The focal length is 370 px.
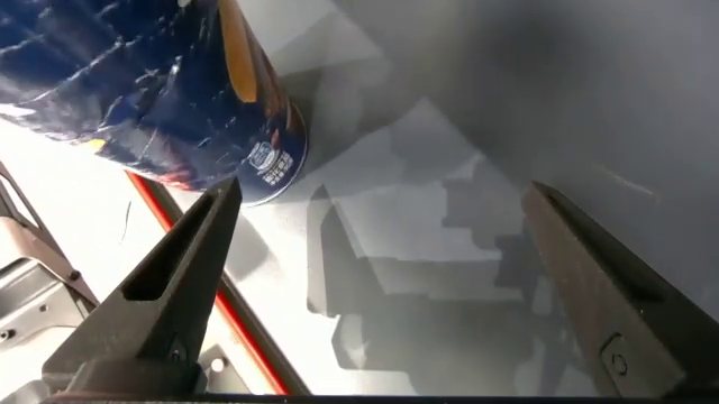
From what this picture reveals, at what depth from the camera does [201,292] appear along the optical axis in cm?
9.0

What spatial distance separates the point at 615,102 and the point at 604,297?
0.159 meters

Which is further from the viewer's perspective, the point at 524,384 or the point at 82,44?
the point at 524,384

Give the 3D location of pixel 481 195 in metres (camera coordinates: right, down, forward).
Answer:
(0.064, -0.003, 0.191)

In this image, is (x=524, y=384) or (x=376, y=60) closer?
(x=524, y=384)

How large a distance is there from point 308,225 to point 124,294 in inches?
4.78

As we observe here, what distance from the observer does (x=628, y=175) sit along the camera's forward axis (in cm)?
18.7

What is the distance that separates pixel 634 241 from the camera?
0.180 meters

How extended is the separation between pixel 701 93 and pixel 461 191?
0.449ft

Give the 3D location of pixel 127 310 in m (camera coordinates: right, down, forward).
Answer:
(-0.045, 0.021, 0.072)

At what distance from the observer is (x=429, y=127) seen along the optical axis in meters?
0.201

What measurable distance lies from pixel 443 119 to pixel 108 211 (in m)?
0.205

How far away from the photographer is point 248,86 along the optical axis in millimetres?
122

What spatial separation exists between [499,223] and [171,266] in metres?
0.154

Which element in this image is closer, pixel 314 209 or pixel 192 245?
pixel 192 245

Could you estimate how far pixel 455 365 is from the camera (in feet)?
0.571

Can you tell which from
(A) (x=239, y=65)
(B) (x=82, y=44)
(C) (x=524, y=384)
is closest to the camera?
(B) (x=82, y=44)

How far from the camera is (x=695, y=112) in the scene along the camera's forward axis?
19.0 cm

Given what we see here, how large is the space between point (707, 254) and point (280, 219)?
21.2 centimetres

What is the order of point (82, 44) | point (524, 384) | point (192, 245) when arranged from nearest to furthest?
point (82, 44), point (192, 245), point (524, 384)

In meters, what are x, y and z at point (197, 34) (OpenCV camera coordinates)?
(-0.040, -0.041, 0.090)

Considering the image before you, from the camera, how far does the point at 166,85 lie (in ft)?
0.293

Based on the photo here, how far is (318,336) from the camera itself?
0.595 ft
